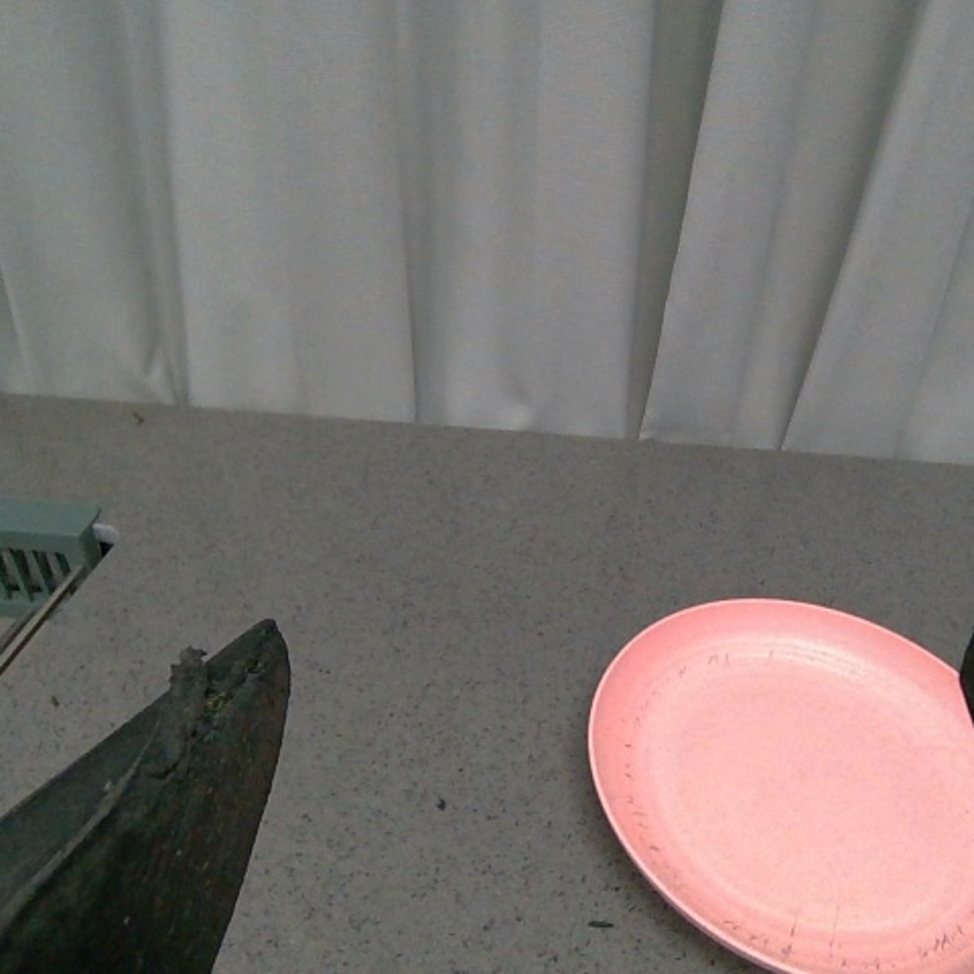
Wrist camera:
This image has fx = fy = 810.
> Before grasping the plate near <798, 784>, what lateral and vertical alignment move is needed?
right: 4.7 inches, down: 10.4 inches
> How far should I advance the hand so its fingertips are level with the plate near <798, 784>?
8.0 inches
